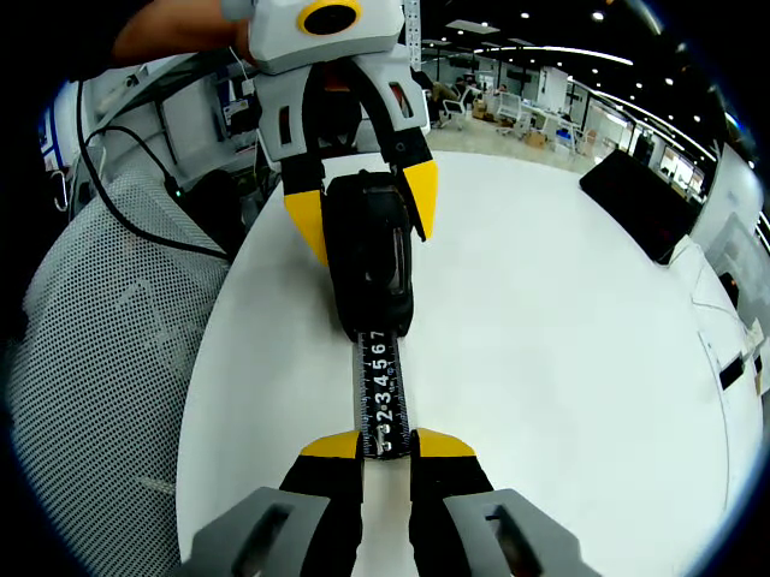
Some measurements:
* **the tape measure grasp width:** 0.02m
